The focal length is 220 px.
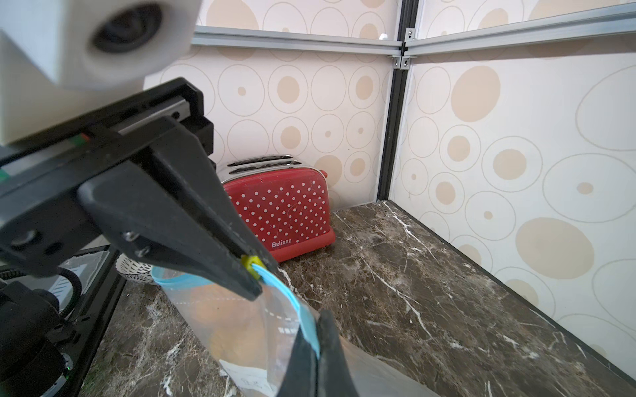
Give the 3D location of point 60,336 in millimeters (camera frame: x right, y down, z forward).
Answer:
(-393, 198, 339)

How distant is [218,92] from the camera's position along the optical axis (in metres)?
0.501

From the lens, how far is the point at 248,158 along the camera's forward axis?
1.755ft

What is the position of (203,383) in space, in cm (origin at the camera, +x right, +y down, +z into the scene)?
(-15.5, 23.9, 30.4)

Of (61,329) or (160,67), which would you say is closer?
(160,67)

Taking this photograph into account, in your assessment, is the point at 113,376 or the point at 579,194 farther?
the point at 579,194

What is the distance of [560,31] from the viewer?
324mm

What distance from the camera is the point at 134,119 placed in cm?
10.7

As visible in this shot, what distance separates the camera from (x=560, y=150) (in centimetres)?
37.1

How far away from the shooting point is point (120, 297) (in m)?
0.419

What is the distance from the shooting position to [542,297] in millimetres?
423

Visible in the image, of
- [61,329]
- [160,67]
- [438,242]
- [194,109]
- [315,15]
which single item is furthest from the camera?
[438,242]

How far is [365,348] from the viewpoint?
34.4cm

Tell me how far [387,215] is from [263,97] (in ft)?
1.516

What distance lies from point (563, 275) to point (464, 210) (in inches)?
7.72

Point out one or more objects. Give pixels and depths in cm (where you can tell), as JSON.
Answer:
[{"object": "red dotted toaster", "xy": [282, 209], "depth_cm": 44.9}, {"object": "potatoes", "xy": [220, 319]}]

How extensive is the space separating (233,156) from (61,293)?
0.404 metres

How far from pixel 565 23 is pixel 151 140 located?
0.526 metres
